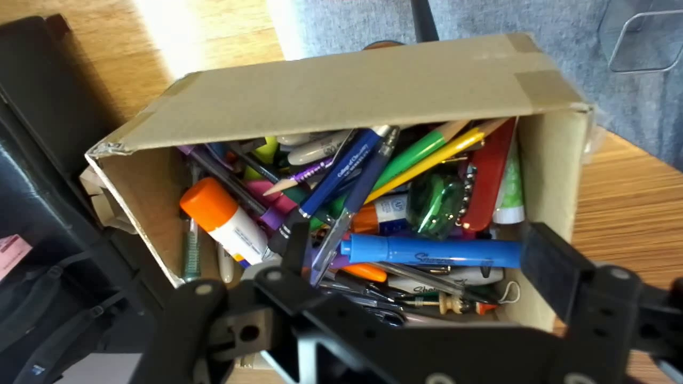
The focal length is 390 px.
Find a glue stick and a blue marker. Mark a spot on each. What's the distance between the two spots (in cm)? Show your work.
Glue stick: at (209, 206), depth ≈ 24.4 cm
Blue marker: at (368, 248), depth ≈ 23.4 cm
Gap in the image plane ≈ 10.2 cm
Depth gap = 24.4 - 23.4 = 1.0 cm
Total distance = √(gap in the image plane² + depth gap²) = √(10.2² + 1.0²) = 10.2 cm
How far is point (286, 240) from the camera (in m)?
0.238
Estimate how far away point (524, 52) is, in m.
0.198
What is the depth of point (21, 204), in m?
1.131
